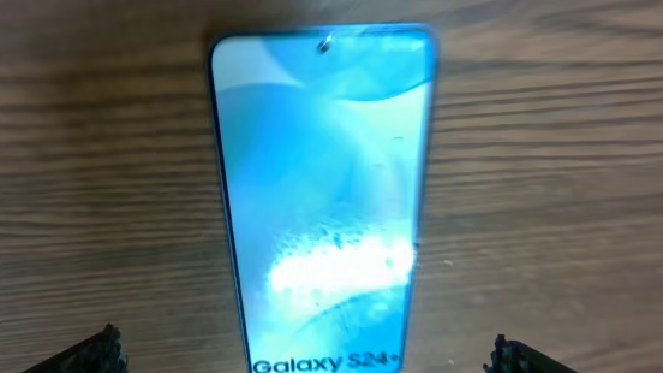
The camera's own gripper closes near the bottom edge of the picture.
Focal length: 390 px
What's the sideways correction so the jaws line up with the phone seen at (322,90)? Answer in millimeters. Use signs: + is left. -4
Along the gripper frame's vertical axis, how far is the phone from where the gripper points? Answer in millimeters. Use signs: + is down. -53
